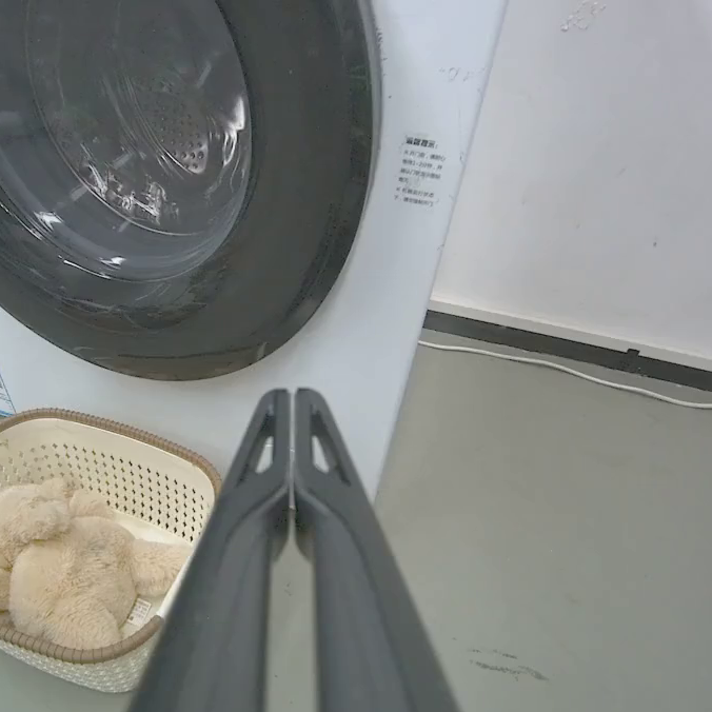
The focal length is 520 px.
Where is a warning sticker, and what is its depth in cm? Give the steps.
Pixel: (420, 156)
Edges: (415, 205), (426, 138)
Size in the image = √((426 − 415)² + (205 − 138)²) = 68 px
Actual size ≈ 4.6 cm
Depth = focal length × actual size ÷ size in the image = 520 × 4.6 ÷ 68 = 35.2 cm
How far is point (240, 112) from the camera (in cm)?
41.1
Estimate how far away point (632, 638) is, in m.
0.591
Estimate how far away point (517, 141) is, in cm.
81.8
